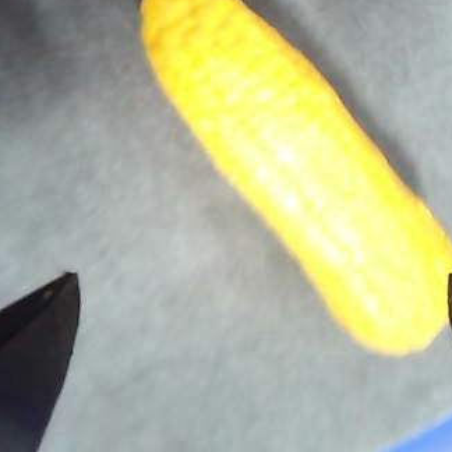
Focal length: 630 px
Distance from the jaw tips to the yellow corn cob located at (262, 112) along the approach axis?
4.3 cm.

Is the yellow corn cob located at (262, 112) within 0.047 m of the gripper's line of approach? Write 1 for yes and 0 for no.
1

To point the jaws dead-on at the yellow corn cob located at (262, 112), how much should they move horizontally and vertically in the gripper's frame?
0.1 cm left, 2.7 cm up.

